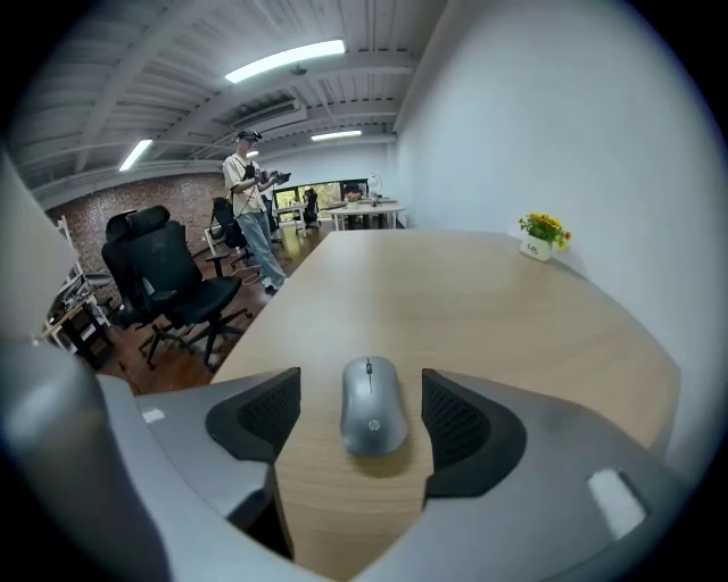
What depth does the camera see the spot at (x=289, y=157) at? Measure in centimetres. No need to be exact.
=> The camera is 487 centimetres from the spot at (x=289, y=157).
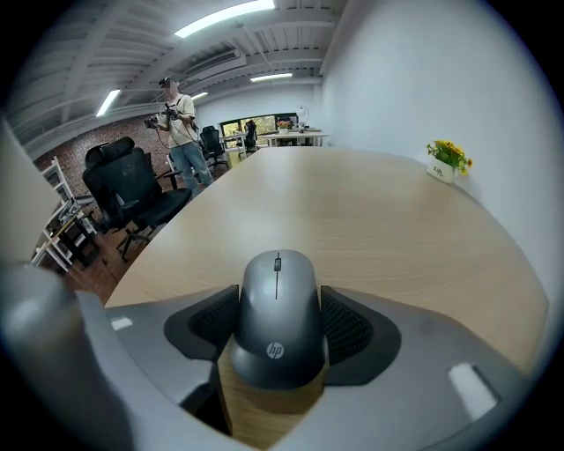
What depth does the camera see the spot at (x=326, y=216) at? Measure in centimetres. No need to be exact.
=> The camera is 20 centimetres from the spot at (x=326, y=216).
